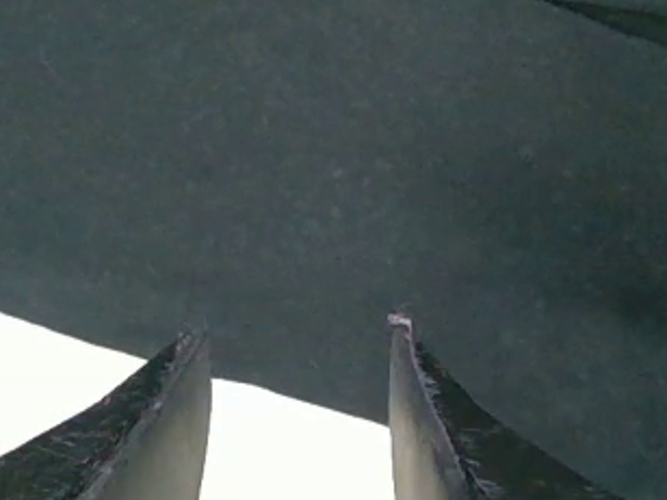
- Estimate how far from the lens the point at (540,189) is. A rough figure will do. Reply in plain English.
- 7 in, roughly.
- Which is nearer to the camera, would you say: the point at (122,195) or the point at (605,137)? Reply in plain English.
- The point at (605,137) is closest.
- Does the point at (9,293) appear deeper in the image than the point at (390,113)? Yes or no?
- Yes
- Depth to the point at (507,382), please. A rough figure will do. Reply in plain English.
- It's roughly 8 in from the lens.
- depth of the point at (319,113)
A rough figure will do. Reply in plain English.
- Maybe 8 in.
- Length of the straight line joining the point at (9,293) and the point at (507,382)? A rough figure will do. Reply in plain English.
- The distance is about 5 in.
